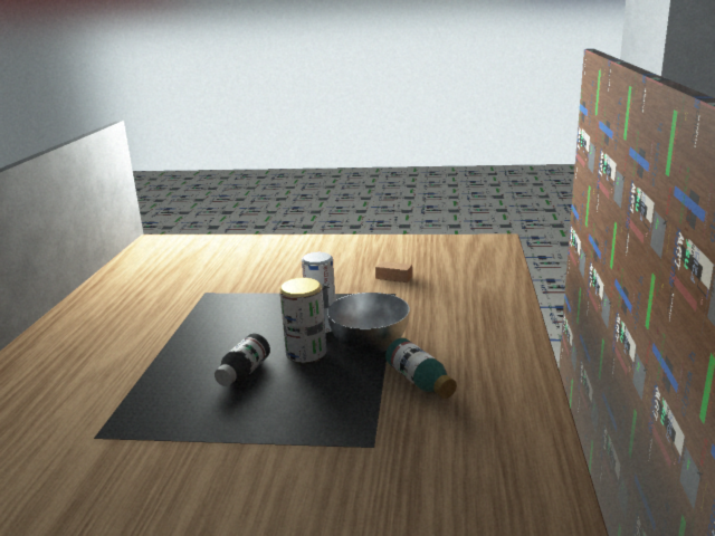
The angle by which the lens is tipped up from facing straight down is 68°.
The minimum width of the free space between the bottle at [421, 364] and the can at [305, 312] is 106 mm.
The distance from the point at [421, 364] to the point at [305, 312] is 196 mm.
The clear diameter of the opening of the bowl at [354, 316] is 131 mm.
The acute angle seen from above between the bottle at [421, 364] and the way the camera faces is 29°.
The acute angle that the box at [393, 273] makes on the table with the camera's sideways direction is 22°.
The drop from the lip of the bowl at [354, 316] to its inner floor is 57 mm.
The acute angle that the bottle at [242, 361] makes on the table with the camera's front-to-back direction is 24°.
